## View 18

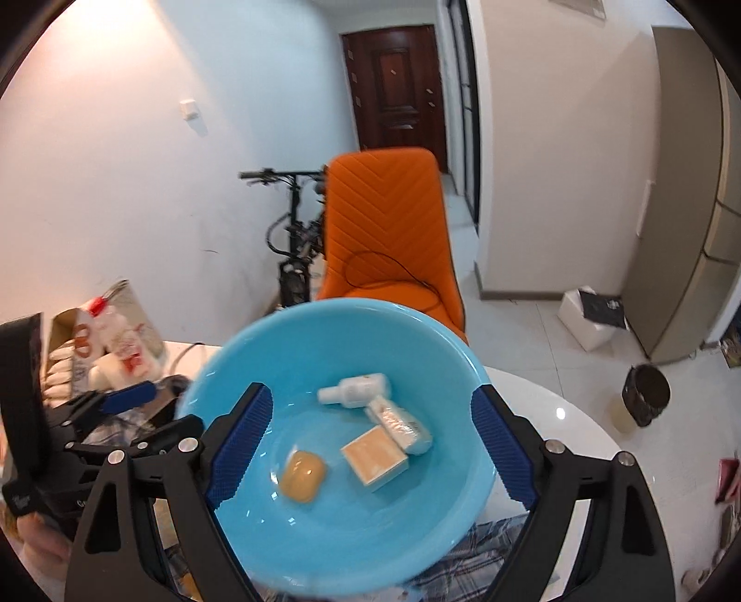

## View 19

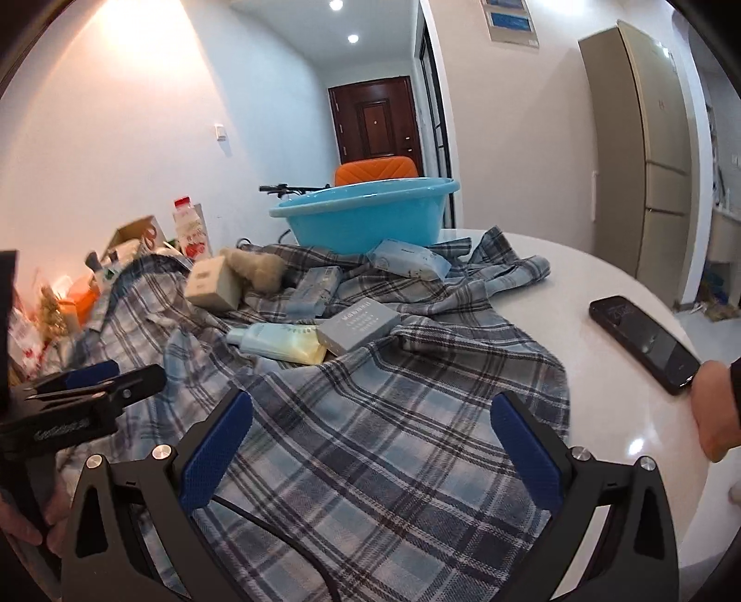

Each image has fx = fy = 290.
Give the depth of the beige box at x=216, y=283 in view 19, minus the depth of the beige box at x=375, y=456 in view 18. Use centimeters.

6.1

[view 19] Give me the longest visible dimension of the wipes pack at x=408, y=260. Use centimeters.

9.5

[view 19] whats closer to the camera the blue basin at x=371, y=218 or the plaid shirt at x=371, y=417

plaid shirt

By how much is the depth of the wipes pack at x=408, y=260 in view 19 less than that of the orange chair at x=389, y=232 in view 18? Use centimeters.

58.9

